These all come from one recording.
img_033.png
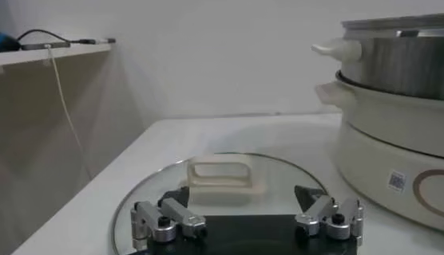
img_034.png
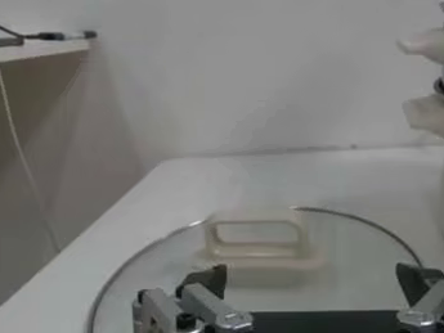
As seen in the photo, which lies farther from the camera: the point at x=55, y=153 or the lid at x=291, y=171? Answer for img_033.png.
The point at x=55, y=153 is the farther one.
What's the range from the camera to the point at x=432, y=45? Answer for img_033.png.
Maybe 22.8 centimetres.
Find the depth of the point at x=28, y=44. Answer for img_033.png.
54.6 centimetres from the camera.
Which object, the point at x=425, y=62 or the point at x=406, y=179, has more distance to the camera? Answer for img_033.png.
My answer is the point at x=406, y=179.
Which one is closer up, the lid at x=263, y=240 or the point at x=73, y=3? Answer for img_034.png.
The closer one is the lid at x=263, y=240.
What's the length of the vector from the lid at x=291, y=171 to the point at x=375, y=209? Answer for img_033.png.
Estimated: 13.1 centimetres.
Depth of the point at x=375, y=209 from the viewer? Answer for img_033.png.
32.0 centimetres from the camera.
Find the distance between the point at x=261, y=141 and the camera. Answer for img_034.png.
72.9 centimetres, roughly.
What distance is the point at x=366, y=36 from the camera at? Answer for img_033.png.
Looks like 28.9 centimetres.
